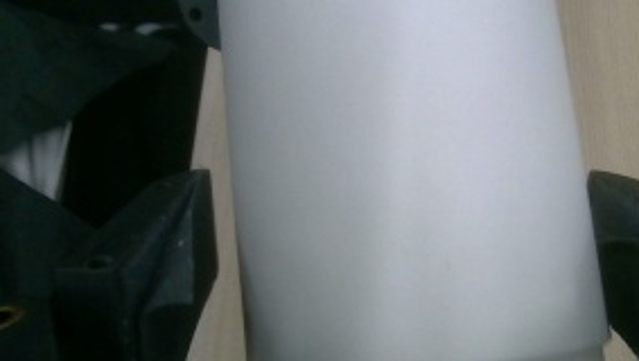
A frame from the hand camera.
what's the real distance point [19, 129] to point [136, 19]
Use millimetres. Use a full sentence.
distance from point [19, 129] to point [136, 19] is roughly 142 mm

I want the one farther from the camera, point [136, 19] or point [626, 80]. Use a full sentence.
As for point [136, 19] and point [626, 80], the farther away is point [136, 19].

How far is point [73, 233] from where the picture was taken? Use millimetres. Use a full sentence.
Point [73, 233] appears at a camera distance of 266 mm.

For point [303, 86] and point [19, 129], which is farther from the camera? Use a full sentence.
Looking at point [303, 86] and point [19, 129], the one further back is point [19, 129].

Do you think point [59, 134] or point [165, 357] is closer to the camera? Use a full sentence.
For point [59, 134] versus point [165, 357], closer to the camera is point [165, 357].

